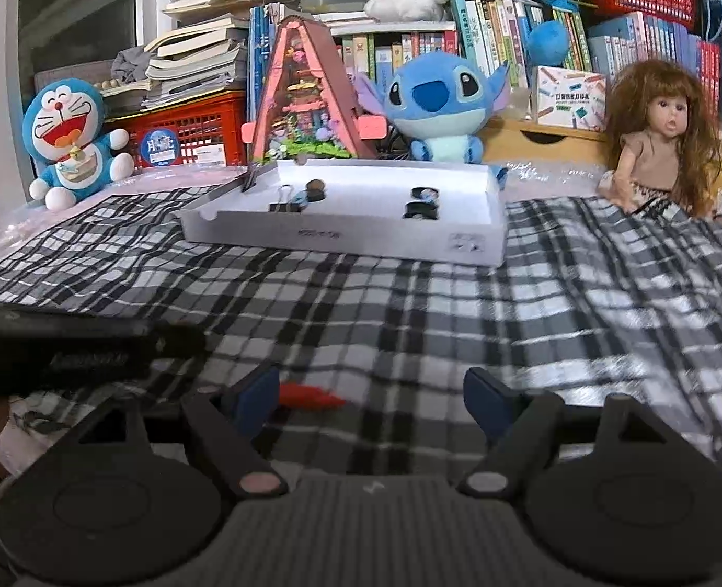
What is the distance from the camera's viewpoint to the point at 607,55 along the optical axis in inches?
17.07

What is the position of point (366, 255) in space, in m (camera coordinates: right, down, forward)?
(0.004, -0.031, 0.312)

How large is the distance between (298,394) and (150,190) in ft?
1.712

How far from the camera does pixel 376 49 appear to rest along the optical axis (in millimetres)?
554

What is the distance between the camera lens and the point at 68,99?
1.543ft

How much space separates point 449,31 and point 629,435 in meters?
0.592

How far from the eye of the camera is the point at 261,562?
0.040 metres

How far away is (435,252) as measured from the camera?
296 mm

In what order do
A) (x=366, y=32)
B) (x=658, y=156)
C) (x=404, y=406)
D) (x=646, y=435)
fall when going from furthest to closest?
(x=366, y=32) → (x=658, y=156) → (x=404, y=406) → (x=646, y=435)

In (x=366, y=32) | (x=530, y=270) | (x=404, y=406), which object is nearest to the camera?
(x=404, y=406)

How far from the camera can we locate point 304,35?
42.0 cm

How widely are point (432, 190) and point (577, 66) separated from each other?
373 mm

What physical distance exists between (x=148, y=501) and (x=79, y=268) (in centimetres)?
36.8

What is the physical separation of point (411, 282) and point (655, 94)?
1.418 feet

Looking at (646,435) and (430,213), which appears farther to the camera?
(430,213)

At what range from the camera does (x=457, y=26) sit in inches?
19.85

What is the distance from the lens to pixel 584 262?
0.921ft

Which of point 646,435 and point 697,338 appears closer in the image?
point 646,435

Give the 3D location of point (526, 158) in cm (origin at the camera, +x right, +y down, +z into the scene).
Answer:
(25.2, -20.5, 53.2)

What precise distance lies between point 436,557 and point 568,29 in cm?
71.0

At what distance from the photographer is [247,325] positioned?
23.9 cm

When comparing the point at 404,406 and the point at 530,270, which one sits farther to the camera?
the point at 530,270

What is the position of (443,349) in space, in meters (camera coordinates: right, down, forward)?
(0.045, 0.031, 0.212)
